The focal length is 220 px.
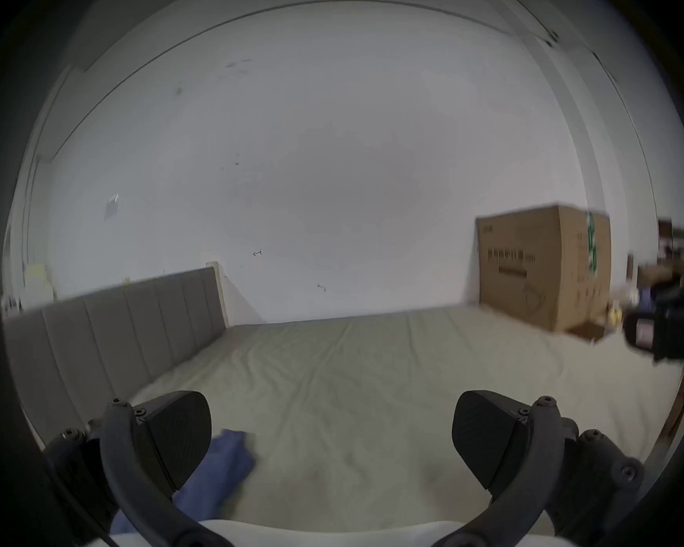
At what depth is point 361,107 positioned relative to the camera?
3.479 feet

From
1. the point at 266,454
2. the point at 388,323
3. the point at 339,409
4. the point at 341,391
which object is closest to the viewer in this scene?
the point at 266,454

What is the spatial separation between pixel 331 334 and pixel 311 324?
19.0 cm

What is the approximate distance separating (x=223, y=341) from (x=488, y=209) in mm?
1581

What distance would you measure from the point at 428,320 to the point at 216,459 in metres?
0.979

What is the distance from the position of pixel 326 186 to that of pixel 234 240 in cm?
60.6

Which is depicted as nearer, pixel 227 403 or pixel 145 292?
pixel 227 403

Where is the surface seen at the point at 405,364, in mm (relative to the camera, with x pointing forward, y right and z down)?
(623, 196, 275)

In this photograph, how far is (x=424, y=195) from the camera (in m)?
1.104

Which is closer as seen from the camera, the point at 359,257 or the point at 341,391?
the point at 341,391

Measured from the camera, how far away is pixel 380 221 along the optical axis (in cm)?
113.3

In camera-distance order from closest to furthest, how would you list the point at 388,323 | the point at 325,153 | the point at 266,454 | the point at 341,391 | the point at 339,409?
1. the point at 266,454
2. the point at 339,409
3. the point at 341,391
4. the point at 388,323
5. the point at 325,153

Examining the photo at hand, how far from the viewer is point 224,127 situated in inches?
43.59

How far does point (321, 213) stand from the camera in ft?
3.749

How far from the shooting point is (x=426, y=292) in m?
1.161

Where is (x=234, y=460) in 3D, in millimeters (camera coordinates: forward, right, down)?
(271, -194, 338)

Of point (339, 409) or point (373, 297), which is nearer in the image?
point (339, 409)

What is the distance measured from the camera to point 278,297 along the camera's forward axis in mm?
1198

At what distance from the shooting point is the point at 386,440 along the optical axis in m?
0.335

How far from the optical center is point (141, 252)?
1202 millimetres

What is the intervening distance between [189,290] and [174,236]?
26.88 inches

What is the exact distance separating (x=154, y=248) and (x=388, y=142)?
1680 mm

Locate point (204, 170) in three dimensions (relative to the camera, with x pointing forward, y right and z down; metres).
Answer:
(1.141, -0.870, -0.675)
